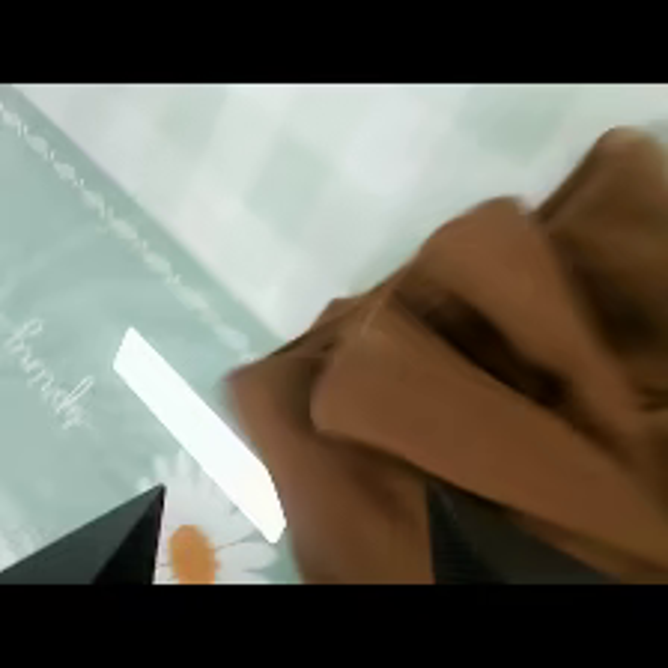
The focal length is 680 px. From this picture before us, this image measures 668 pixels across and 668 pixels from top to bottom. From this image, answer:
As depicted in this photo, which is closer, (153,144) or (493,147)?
(493,147)

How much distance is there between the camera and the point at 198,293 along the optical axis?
1.201 feet

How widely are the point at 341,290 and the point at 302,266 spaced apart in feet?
0.083

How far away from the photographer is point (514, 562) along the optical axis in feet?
0.467

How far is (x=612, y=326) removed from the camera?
246 millimetres

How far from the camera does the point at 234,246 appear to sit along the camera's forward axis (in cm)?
34.7

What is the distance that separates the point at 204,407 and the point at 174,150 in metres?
0.139

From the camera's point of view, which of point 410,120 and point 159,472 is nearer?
point 410,120

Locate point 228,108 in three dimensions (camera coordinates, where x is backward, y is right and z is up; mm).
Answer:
(-341, -31, 131)

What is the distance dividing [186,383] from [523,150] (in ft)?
0.688

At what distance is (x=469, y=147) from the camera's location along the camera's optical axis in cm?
26.5

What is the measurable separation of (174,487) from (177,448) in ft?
0.075

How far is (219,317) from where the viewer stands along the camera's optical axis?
14.10 inches

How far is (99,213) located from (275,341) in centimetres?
14.9

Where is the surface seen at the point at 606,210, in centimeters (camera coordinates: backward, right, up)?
(-23.6, 10.9, 5.5)

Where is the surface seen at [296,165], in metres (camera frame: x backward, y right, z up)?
(-0.318, 0.003, 0.096)

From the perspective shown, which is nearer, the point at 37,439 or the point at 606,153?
the point at 606,153

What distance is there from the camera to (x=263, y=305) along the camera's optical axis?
1.110 feet

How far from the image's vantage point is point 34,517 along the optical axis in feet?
1.434

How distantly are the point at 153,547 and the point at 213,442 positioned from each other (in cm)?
18.6

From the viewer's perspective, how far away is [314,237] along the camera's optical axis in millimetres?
315
